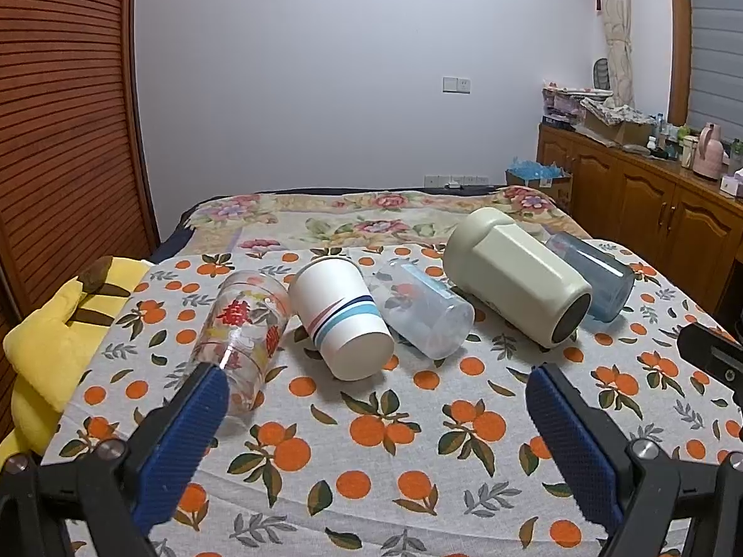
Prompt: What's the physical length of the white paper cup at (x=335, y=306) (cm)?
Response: 10.2 centimetres

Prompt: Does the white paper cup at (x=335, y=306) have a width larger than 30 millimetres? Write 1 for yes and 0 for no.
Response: 1

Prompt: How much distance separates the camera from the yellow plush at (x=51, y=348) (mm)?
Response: 362 millimetres

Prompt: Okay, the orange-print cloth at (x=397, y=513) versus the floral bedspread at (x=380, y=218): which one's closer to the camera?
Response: The orange-print cloth

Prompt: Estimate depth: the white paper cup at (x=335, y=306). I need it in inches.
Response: 11.1 inches

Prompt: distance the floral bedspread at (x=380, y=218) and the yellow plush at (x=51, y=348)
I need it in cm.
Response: 107.7 centimetres

